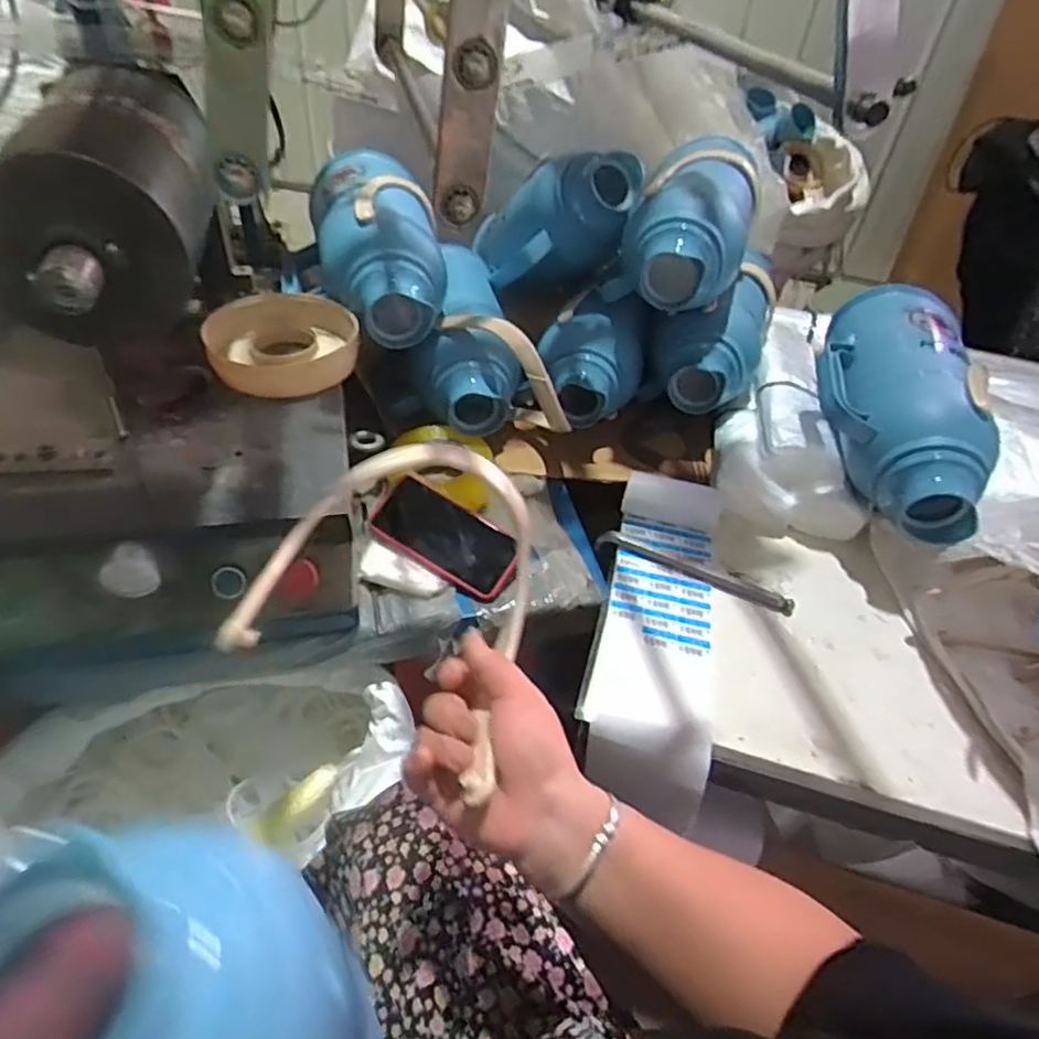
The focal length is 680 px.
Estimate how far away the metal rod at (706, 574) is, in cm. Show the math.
Edge pixels: (600, 535), (794, 609)
Real size ≈ 23.7 cm
Apparent size = √((794 − 600)² + (609 − 535)²) = 208 px
Depth = focal length × real size / apparent size = 680 × 23.7 / 208 = 77.5 cm
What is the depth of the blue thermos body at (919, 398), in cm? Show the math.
Edge pixels: (862, 293), (955, 544)
Real size ≈ 31.7 cm
Apparent size = √((955 − 862)² + (544 − 293)²) = 268 px
Depth = focal length × real size / apparent size = 680 × 31.7 / 268 = 80.4 cm
